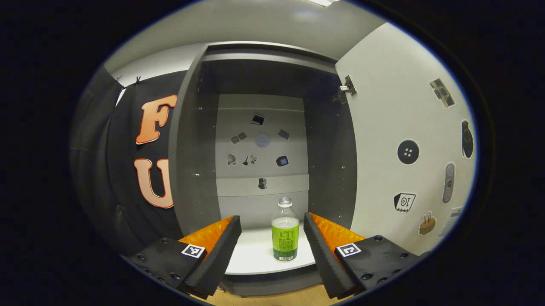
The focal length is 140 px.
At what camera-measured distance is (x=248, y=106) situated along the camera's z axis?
0.49m

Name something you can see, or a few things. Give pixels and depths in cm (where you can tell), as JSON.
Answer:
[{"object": "open grey cabinet", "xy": [191, 148], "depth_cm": 23.1}, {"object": "white shelf", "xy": [255, 259]}, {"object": "cabinet door", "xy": [396, 127]}]

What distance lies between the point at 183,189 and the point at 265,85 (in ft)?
1.36

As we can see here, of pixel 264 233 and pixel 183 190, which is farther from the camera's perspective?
pixel 264 233

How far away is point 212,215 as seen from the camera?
317 millimetres

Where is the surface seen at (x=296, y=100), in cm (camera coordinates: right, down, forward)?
(10.6, -26.5, 53.6)

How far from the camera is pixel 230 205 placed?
429 millimetres

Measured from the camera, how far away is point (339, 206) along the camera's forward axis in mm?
317

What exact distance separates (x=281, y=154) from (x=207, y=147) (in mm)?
259

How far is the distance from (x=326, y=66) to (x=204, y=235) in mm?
450

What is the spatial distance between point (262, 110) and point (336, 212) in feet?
1.57

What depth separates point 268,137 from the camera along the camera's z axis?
0.49 metres

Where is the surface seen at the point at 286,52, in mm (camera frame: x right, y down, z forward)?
(36, -296, 250)

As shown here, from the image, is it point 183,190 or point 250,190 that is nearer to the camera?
point 183,190

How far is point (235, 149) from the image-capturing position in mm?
463

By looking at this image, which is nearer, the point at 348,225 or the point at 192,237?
the point at 192,237

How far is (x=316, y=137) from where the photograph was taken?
45.4 cm

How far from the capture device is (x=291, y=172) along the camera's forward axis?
0.49m
